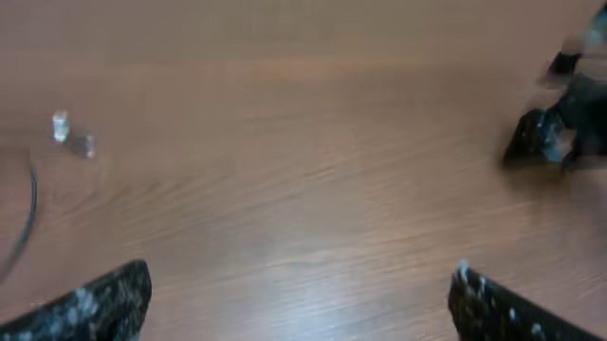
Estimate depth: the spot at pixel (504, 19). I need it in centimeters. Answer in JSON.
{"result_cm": 64.4}
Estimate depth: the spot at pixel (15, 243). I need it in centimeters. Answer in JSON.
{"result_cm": 27.8}
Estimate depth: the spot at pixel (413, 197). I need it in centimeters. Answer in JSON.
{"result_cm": 37.1}
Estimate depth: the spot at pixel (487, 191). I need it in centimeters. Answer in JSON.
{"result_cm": 39.2}
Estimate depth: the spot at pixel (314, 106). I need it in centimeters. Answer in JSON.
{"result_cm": 46.1}
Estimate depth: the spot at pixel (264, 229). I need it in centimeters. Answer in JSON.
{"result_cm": 31.8}
